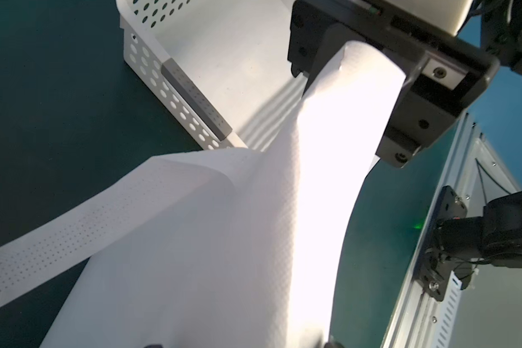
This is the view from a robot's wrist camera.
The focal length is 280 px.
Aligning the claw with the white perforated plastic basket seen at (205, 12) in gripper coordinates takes 5.2 cm left and 10.6 cm up.
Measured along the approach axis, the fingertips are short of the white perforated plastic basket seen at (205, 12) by 34.8 cm.
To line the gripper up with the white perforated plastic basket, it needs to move 5.2 cm left.
